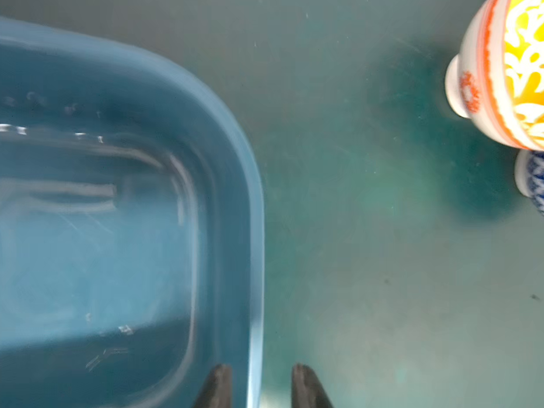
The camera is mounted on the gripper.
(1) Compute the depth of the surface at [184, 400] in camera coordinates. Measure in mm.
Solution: Roughly 160 millimetres from the viewpoint.
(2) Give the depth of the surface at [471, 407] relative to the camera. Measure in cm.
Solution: The camera is 26.5 centimetres from the surface at [471, 407].
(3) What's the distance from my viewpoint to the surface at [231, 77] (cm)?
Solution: 17.1 centimetres from the camera.
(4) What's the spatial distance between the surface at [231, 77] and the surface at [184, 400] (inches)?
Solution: ~6.9 inches
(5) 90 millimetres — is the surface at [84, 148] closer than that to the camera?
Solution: No
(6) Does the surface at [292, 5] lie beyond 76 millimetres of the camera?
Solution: Yes
